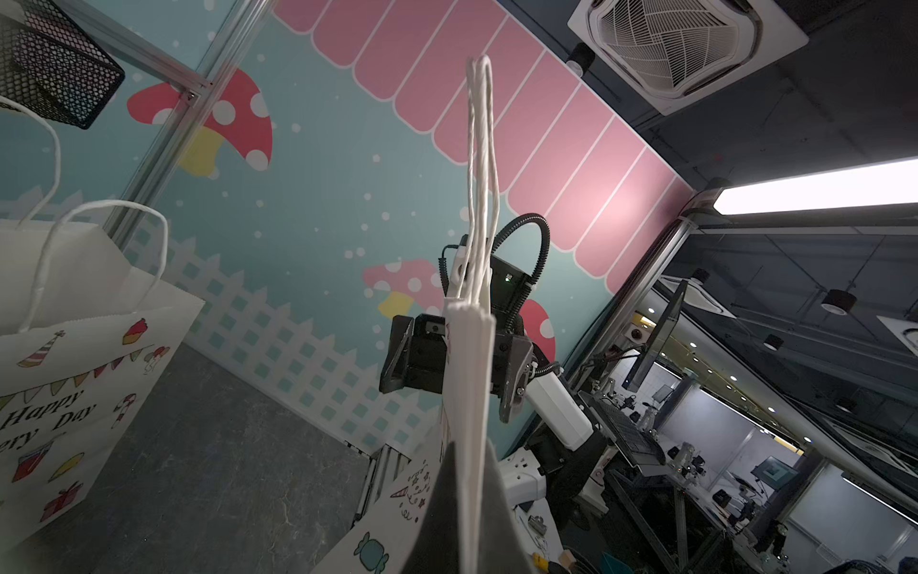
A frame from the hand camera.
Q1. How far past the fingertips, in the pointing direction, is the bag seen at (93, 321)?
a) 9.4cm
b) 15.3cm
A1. b

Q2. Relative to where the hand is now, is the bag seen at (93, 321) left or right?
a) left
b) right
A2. a

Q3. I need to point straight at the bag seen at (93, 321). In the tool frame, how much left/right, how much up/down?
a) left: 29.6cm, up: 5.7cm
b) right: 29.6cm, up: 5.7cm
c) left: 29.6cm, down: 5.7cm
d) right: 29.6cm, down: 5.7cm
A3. c

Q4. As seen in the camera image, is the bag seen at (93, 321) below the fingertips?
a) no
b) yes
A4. a

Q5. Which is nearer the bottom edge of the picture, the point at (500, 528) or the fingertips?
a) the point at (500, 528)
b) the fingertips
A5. a

